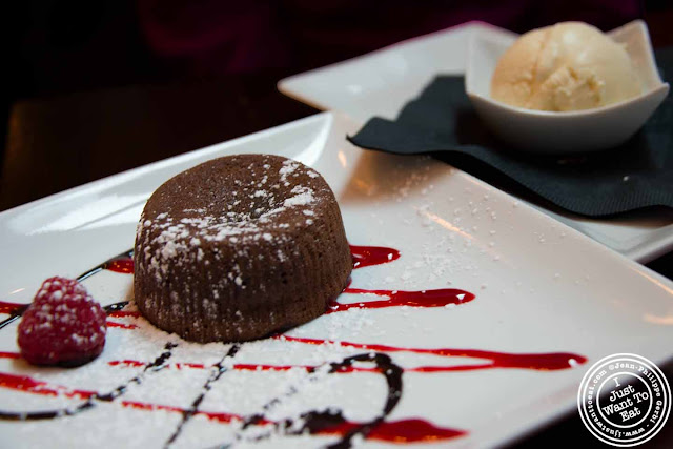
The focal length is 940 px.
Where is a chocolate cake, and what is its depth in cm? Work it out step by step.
Position in the image: (239, 249)
Edges: (134, 281), (342, 222)
Span in the image = √((342 − 134)² + (281 − 222)²) = 216 px
True span ≈ 7.5 cm
Distance from the camera = focal length × true span ÷ span in the image = 940 × 7.5 ÷ 216 = 32.6 cm
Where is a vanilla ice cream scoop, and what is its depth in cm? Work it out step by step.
Position in the image: (565, 69)
Edges: (493, 73), (633, 67)
Span in the image = √((633 − 493)² + (73 − 67)²) = 140 px
True span ≈ 5.9 cm
Distance from the camera = focal length × true span ÷ span in the image = 940 × 5.9 ÷ 140 = 39.6 cm
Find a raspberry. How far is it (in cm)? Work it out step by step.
Position in the image: (62, 325)
Edges: (39, 364), (84, 287)
Span in the image = √((84 − 39)² + (364 − 287)²) = 89 px
True span ≈ 2.9 cm
Distance from the camera = focal length × true span ÷ span in the image = 940 × 2.9 ÷ 89 = 30.6 cm
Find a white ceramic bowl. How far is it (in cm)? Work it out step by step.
Position in the image: (564, 123)
Edges: (467, 94), (660, 102)
Span in the image = √((660 − 467)² + (102 − 94)²) = 193 px
True span ≈ 8.1 cm
Distance from the camera = focal length × true span ÷ span in the image = 940 × 8.1 ÷ 193 = 39.5 cm
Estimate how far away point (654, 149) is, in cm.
39.7
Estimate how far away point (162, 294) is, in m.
0.326
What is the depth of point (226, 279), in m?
0.319
